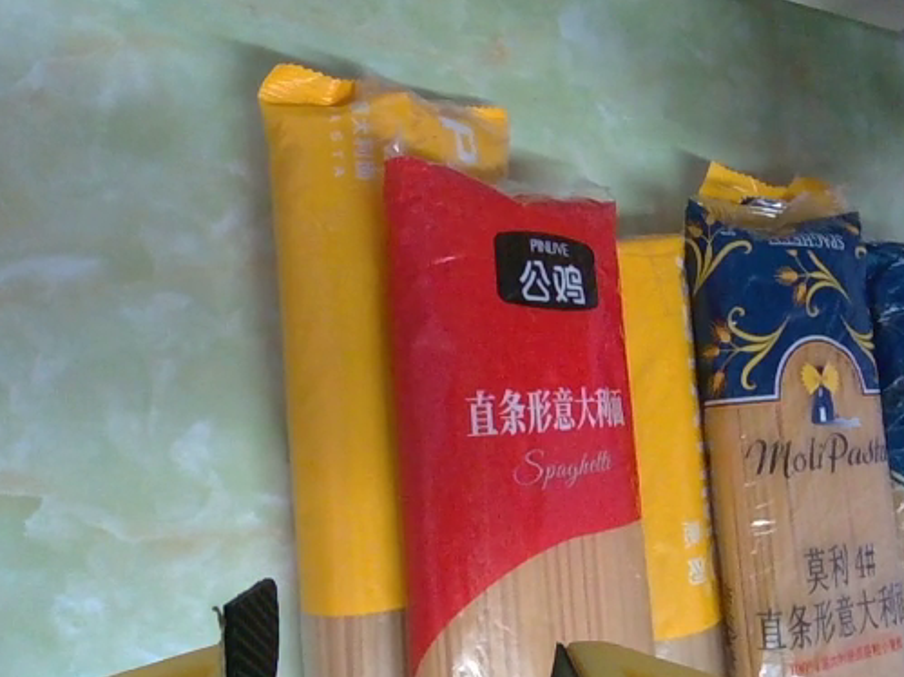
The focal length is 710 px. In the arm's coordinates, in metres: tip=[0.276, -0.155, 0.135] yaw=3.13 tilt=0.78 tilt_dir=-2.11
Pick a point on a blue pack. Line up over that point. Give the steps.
Blue pack: at (781, 446)
Where the gripper would land: (229, 563)
Offset right in the picture ≈ 0.171 m
Offset up in the picture ≈ 0.039 m
Picture right, in the arm's axes = (cos(yaw), sin(yaw)) = (cos(3.13), sin(3.13)) = (-1.000, 0.012)
Picture up, in the arm's axes = (-sin(yaw), cos(yaw)) = (-0.012, -1.000)
Move = offset right × picture right + offset up × picture up = 0.171 × (-1.000, 0.012) + 0.039 × (-0.012, -1.000) = (-0.171, -0.037) m
Goal = tip + move = (0.276, -0.155) + (-0.171, -0.037) = (0.105, -0.192) m
Distance to move = √((-0.171)² + (-0.037)²) = 0.175 m
Already lined up (within 0.02 m)? 0.175 ≥ 0.02, so no
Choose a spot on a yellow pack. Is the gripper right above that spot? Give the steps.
Yellow pack: at (319, 337)
Where the gripper would land: (229, 563)
Offset right in the picture ≈ 0.016 m
Offset up in the picture ≈ 0.062 m
Picture right, in the arm's axes = (cos(yaw), sin(yaw)) = (cos(3.13), sin(3.13)) = (-1.000, 0.012)
Picture up, in the arm's axes = (-sin(yaw), cos(yaw)) = (-0.012, -1.000)
Move = offset right × picture right + offset up × picture up = 0.016 × (-1.000, 0.012) + 0.062 × (-0.012, -1.000) = (-0.017, -0.062) m
Goal = tip + move = (0.276, -0.155) + (-0.017, -0.062) = (0.259, -0.217) m
Distance to move = √((-0.017)² + (-0.062)²) = 0.064 m
Lined up (within 0.02 m)? 0.064 ≥ 0.02, so no
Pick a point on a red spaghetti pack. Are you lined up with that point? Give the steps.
Red spaghetti pack: at (509, 428)
Where the gripper would land: (229, 563)
Offset right in the picture ≈ 0.060 m
Offset up in the picture ≈ 0.038 m
Picture right, in the arm's axes = (cos(yaw), sin(yaw)) = (cos(3.13), sin(3.13)) = (-1.000, 0.012)
Picture up, in the arm's axes = (-sin(yaw), cos(yaw)) = (-0.012, -1.000)
Move = offset right × picture right + offset up × picture up = 0.060 × (-1.000, 0.012) + 0.038 × (-0.012, -1.000) = (-0.060, -0.037) m
Goal = tip + move = (0.276, -0.155) + (-0.060, -0.037) = (0.216, -0.192) m
Distance to move = √((-0.060)² + (-0.037)²) = 0.070 m
Lined up (within 0.02 m)? 0.070 ≥ 0.02, so no
